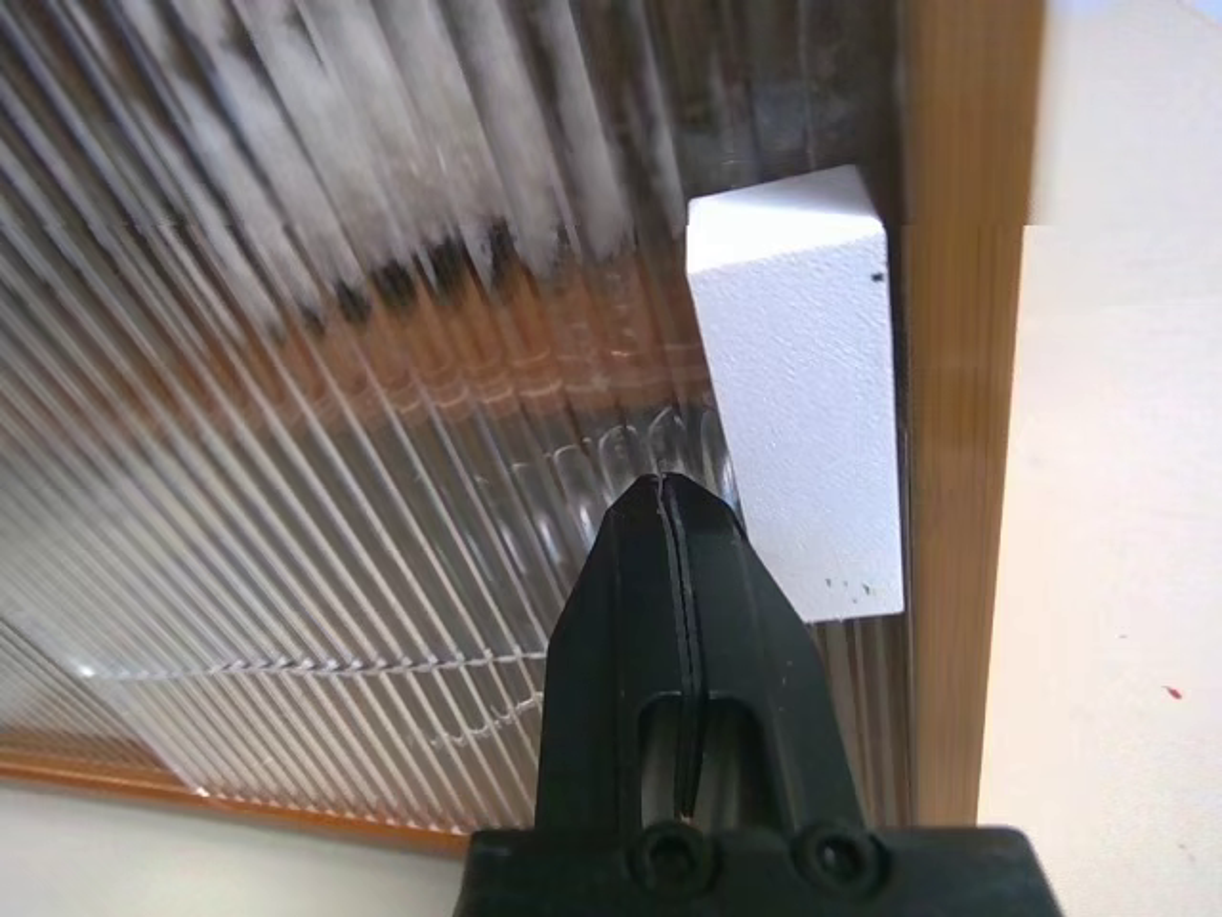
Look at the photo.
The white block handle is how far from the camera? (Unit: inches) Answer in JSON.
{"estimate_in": 3.2}
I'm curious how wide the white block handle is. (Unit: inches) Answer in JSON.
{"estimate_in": 0.7}
